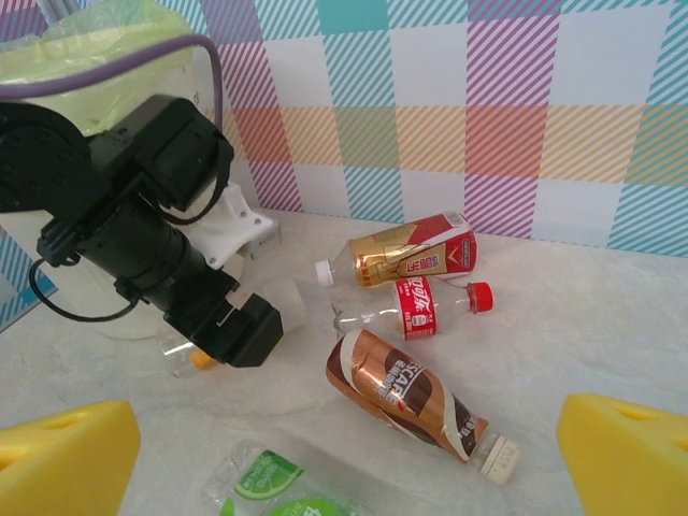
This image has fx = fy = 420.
**which way from the brown bottle at (403, 392) are the jaws in the image, right or left?**
left

**The gold-and-red bottle at (414, 251) is fixed in place. Closer to the camera or farther from it: which way does the green-label bottle at (281, 485) have to go to reach it?**
farther

**Someone wants to drag the brown bottle at (403, 392) to the green-label bottle at (281, 485). Do they drag it right or left in the picture?**
left

**If the gold-and-red bottle at (414, 251) is moved to line up with the still gripper, must that move be to the right?**
no

